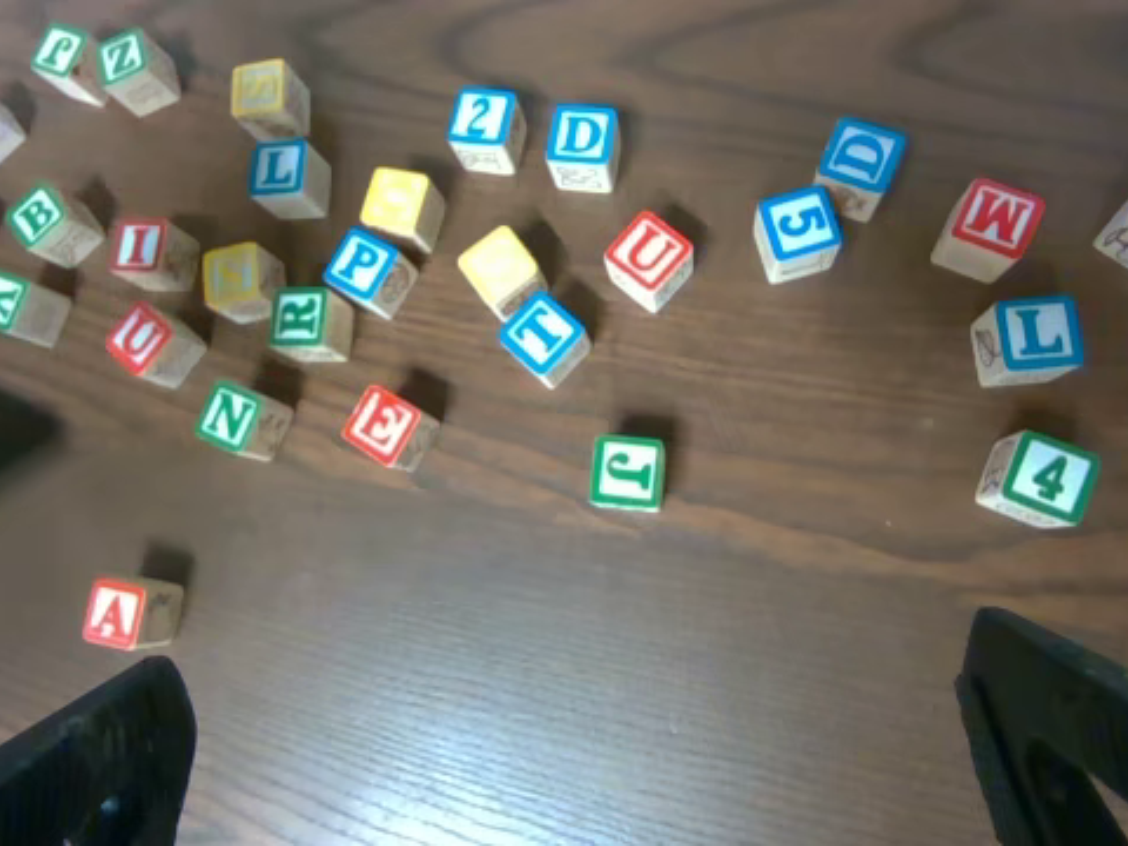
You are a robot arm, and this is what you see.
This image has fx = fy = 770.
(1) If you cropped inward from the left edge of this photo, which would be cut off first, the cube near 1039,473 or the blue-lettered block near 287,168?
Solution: the blue-lettered block
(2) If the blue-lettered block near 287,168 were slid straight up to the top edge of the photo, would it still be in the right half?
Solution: no
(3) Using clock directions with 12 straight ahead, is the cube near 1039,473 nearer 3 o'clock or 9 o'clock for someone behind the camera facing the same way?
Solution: 3 o'clock
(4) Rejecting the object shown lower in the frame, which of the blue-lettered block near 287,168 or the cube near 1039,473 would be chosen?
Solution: the blue-lettered block
